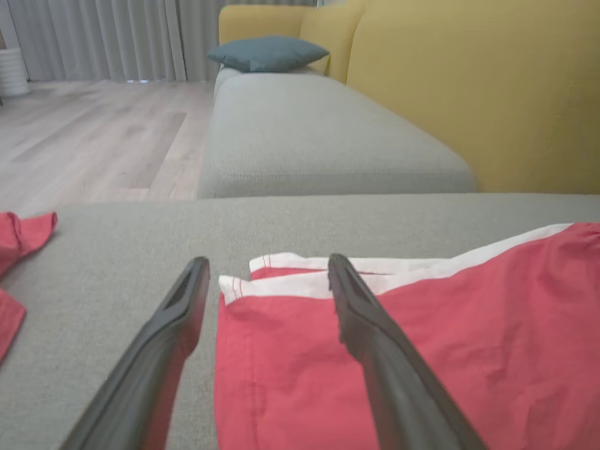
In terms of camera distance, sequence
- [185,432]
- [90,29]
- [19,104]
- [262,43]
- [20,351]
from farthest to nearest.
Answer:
[90,29]
[19,104]
[262,43]
[20,351]
[185,432]

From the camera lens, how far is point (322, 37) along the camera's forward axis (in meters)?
1.83

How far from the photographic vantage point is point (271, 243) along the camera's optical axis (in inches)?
11.91

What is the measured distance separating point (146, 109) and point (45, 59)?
1.88m

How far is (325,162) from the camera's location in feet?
1.93

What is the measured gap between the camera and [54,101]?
7.469 ft

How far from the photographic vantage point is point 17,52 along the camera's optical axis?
7.453 ft

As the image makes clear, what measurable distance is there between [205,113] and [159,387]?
238.9 centimetres

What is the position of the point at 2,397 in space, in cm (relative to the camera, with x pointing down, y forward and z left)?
(10.5, 15.5, 18.0)

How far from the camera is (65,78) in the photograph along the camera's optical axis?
303.2cm

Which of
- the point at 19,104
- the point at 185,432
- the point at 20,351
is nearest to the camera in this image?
the point at 185,432

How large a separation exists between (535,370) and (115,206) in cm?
41.6

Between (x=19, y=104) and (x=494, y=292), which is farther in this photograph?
(x=19, y=104)

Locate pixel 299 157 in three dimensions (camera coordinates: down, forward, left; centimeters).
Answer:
(-12.9, 58.9, 0.3)

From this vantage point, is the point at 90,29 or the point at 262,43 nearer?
the point at 262,43

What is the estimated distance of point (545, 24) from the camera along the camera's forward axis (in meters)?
0.56

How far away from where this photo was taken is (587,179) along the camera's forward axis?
0.61 metres

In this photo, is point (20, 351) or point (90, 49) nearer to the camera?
point (20, 351)

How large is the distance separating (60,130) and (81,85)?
161.3cm

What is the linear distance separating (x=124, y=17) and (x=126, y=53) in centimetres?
32.0

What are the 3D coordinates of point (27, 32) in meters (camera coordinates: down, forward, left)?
(-1.962, 2.755, 2.737)

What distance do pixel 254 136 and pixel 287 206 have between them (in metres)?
0.32

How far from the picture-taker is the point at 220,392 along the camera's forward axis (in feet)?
0.55
